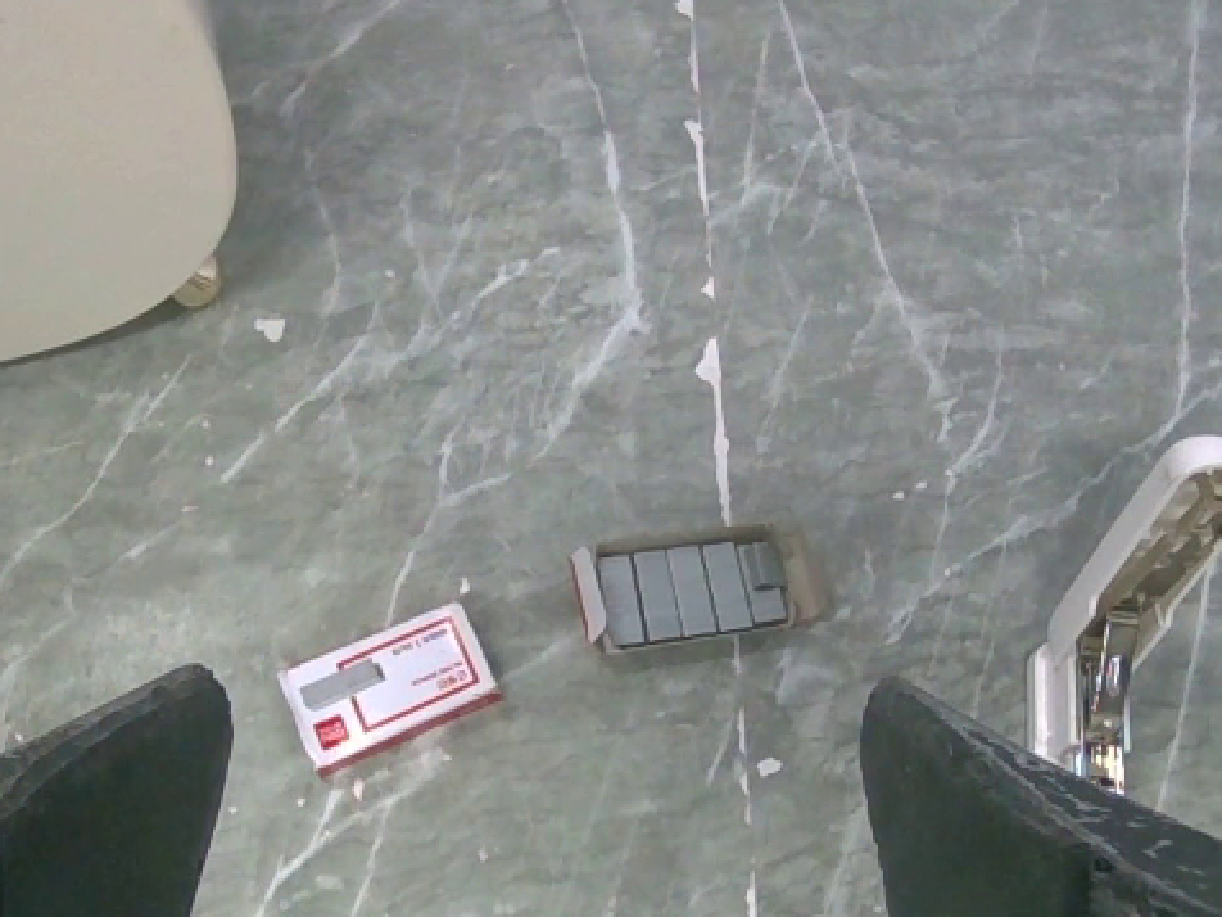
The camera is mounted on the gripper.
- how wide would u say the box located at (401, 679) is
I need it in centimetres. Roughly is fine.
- Approximately 4 centimetres.
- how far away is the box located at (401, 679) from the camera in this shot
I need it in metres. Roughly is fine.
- Approximately 0.38 metres.
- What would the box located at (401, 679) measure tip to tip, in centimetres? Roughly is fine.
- Approximately 7 centimetres.
